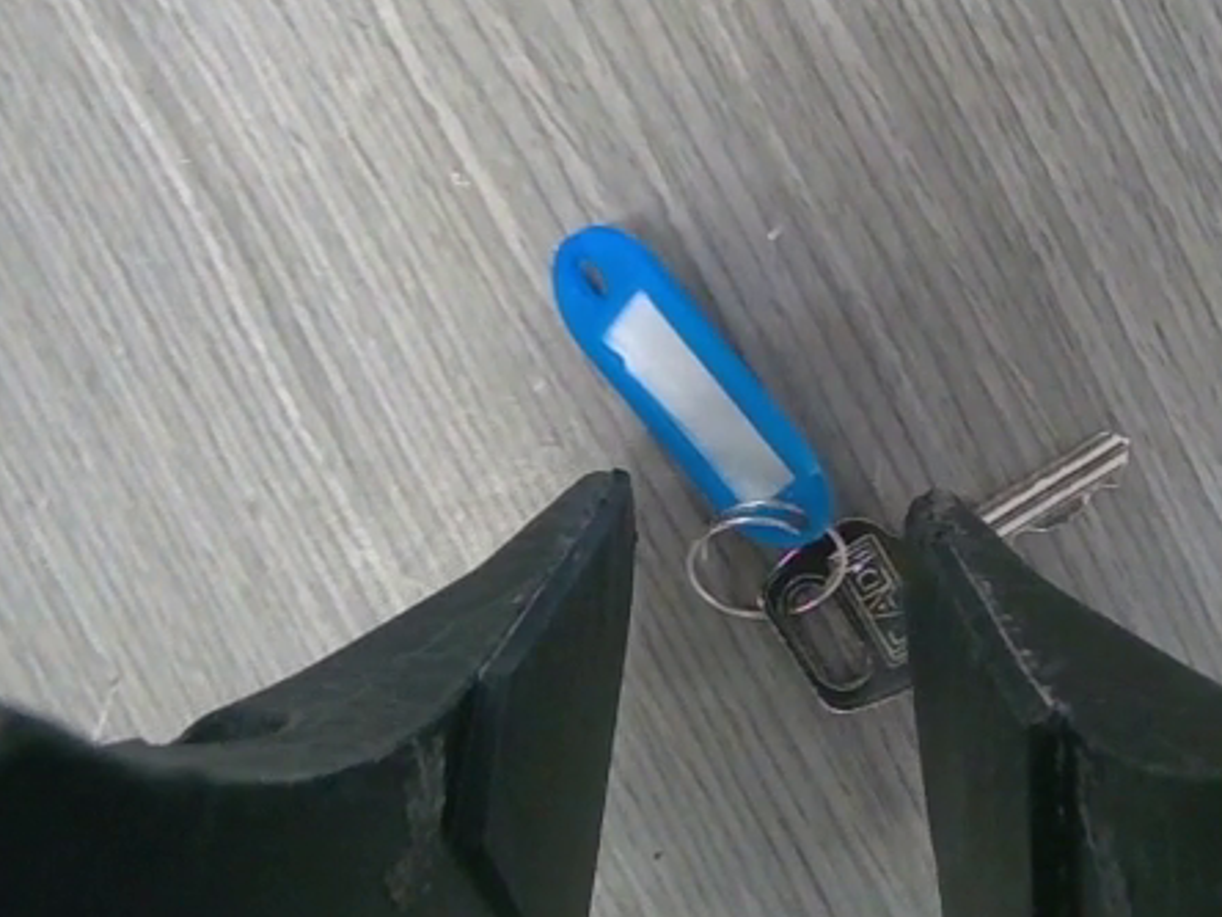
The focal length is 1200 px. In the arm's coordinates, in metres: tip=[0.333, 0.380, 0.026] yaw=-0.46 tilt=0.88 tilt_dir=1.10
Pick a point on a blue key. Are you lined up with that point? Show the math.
Blue key: pixel (642, 329)
Where the gripper would land, going straight down: (762, 514)
Gap right in the picture ~ -0.015 m
Gap up in the picture ~ 0.024 m
Picture right, in the arm's axes = (cos(yaw), sin(yaw)) = (cos(-0.46), sin(-0.46)) = (0.896, -0.444)
Picture up, in the arm's axes = (-sin(yaw), cos(yaw)) = (0.444, 0.896)
Move = gap right * picture right + gap up * picture up = -0.015 * (0.896, -0.444) + 0.024 * (0.444, 0.896) = (-0.003, 0.028) m
Target = tip + move = (0.333, 0.380) + (-0.003, 0.028) = (0.330, 0.408) m
Distance to move = sqrt((-0.003)**2 + 0.028**2) = 0.028 m
Lined up (within 0.02 m)? 0.028 >= 0.02, so no
